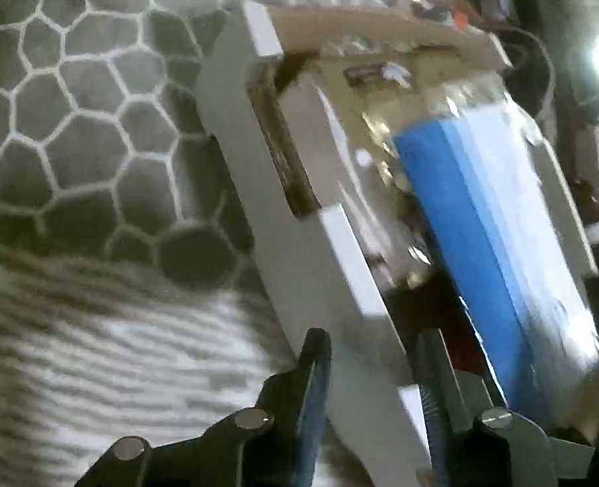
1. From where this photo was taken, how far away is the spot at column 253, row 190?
around 150 millimeters
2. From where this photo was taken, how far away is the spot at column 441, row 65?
around 172 millimeters
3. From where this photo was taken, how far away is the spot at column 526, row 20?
around 705 millimeters
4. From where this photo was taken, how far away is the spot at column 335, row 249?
around 121 millimeters
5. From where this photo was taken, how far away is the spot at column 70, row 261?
around 135 millimeters
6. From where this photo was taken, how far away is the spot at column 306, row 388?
around 91 millimeters
